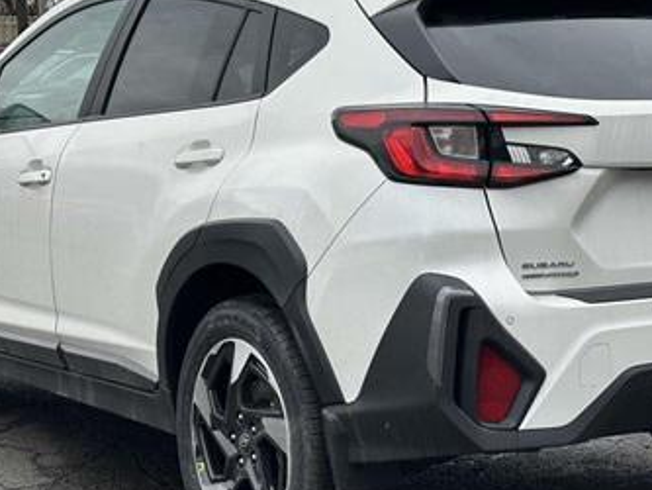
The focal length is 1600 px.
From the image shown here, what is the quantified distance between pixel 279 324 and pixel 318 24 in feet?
2.72

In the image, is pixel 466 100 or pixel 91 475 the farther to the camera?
pixel 91 475

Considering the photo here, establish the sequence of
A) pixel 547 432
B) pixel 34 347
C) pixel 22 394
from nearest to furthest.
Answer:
1. pixel 547 432
2. pixel 34 347
3. pixel 22 394

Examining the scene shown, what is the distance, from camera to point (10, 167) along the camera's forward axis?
18.3 feet

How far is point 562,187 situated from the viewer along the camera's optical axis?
3890 mm

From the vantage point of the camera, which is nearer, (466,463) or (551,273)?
(551,273)

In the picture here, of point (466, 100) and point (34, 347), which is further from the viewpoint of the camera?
point (34, 347)

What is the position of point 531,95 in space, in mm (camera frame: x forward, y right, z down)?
(3952, 510, -372)

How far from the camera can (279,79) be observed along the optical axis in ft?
14.5

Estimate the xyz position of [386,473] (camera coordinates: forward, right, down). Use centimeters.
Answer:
(399, 15, 57)

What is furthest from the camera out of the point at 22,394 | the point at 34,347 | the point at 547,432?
the point at 22,394

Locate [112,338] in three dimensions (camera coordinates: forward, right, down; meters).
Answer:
(4.97, -0.66, 0.29)

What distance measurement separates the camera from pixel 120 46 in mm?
5253

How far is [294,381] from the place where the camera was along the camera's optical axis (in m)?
4.12

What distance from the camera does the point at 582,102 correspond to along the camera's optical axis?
3.96 m

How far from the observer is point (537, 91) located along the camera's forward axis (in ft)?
13.1

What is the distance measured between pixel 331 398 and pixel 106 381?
49.3 inches

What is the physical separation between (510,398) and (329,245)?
0.60 m

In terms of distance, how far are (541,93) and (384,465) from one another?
1.00m

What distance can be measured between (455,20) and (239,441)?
1.30 m

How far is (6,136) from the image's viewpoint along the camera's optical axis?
5730 millimetres

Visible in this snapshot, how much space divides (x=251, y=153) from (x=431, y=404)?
0.97 meters

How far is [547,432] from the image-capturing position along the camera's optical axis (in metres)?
3.79
